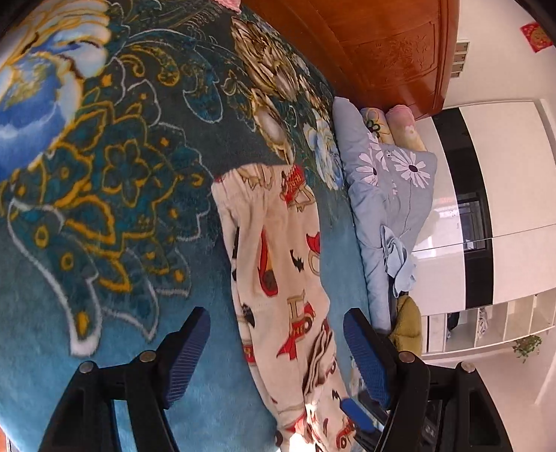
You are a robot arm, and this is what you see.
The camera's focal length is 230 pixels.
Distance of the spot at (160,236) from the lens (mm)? roughly 133 millimetres
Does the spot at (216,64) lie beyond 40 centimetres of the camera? no
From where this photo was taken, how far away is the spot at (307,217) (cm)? roughly 25.6 centimetres
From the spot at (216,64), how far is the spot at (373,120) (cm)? roughly 102.4 centimetres
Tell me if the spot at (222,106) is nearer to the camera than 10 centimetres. no
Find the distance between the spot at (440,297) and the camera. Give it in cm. roughly 153.5 centimetres
